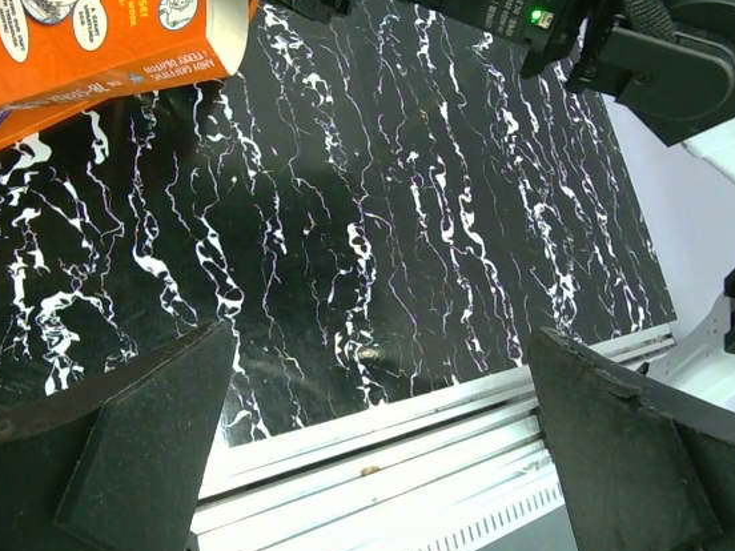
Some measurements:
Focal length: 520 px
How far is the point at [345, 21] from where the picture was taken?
Looks like 0.67 m.
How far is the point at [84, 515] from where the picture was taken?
Looks like 0.08 m.
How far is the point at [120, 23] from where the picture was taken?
Looks like 0.26 m.
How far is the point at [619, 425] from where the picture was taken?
Looks like 0.09 m.
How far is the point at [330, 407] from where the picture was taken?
Looks like 0.52 m.
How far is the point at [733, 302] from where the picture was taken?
Looks like 0.39 m.
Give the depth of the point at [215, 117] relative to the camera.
Close to 0.54 m.
